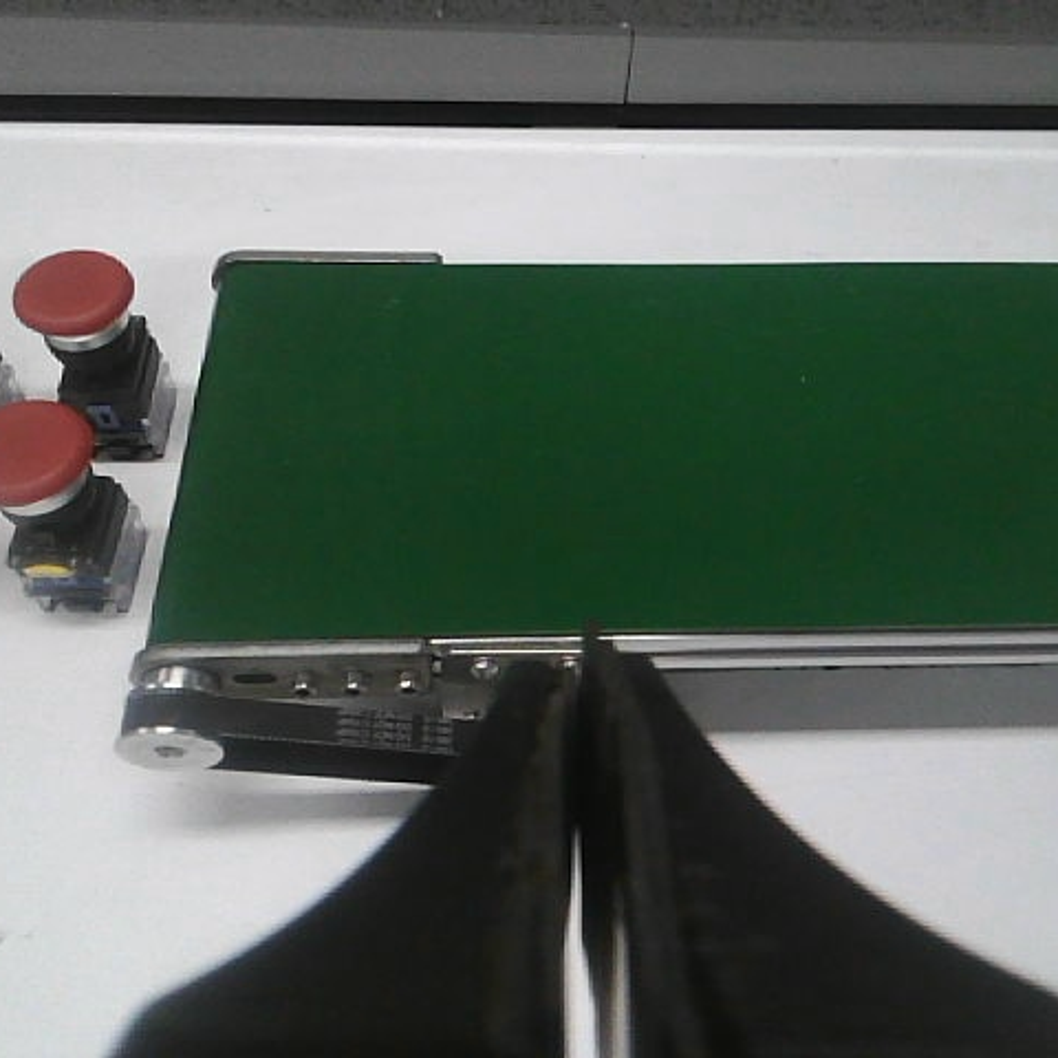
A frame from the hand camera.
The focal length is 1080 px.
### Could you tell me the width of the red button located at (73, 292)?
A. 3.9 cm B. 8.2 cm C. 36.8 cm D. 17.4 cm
A

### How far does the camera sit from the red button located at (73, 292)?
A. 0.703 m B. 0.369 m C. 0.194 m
B

